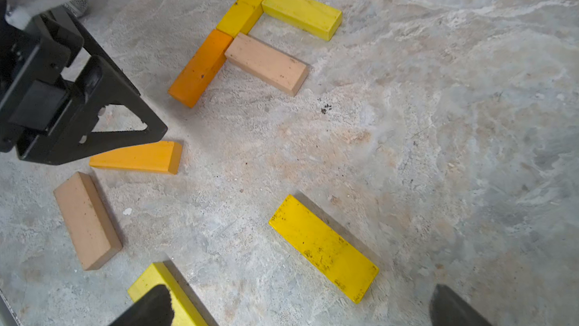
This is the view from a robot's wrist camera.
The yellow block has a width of 3.0 cm.
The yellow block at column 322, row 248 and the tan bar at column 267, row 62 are 18.1 cm apart.
